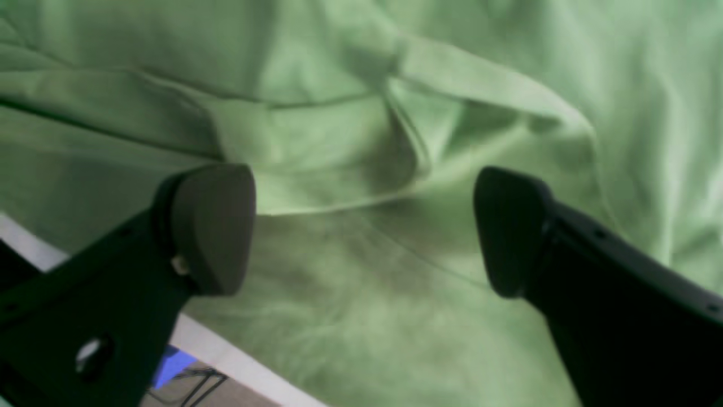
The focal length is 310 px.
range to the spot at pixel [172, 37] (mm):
177
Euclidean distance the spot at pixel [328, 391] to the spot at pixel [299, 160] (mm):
136
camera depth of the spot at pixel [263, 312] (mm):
181
